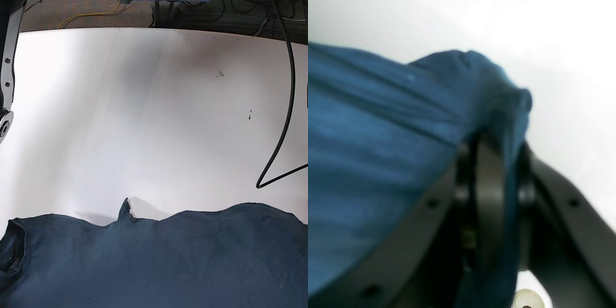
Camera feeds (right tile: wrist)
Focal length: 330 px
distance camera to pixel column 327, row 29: 20.0 inches
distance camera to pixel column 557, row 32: 17.2 inches
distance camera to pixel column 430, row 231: 3.0 inches
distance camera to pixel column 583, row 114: 19.2 inches
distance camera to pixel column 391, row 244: 2.9 inches
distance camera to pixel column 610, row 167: 20.6 inches
